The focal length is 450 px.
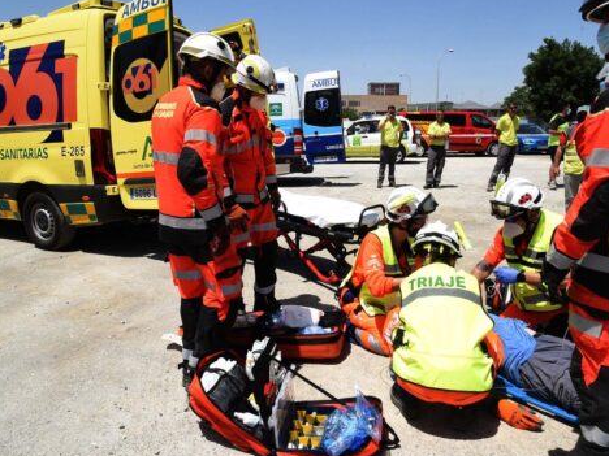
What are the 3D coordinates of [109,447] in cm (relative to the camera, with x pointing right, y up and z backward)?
(-106, -120, -249)

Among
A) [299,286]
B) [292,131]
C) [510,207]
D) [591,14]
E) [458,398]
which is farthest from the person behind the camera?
[292,131]

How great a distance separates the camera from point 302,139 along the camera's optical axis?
37.3 ft

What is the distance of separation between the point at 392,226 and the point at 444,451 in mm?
1464

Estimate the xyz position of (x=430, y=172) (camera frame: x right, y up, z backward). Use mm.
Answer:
(3019, 1360, -10803)

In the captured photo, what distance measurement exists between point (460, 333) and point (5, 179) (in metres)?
6.06

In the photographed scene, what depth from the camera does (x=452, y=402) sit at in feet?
7.81

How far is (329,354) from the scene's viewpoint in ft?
10.8

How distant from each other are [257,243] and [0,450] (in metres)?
2.11

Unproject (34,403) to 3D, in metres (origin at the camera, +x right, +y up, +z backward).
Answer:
(-1.72, -1.12, -2.89)

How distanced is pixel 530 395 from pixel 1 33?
276 inches

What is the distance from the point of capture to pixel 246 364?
108 inches

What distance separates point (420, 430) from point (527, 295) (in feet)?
4.26

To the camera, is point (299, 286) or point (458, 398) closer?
point (458, 398)

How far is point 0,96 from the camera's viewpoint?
224 inches

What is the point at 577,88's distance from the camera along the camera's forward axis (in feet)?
118

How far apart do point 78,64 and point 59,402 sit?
3.83 m

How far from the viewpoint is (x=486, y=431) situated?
2.59 metres

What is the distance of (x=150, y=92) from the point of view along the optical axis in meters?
4.87

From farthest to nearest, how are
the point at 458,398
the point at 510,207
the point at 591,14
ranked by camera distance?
the point at 510,207, the point at 458,398, the point at 591,14

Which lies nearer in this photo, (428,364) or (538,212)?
(428,364)

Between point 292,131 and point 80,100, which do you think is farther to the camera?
point 292,131

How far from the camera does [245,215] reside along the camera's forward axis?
300 cm
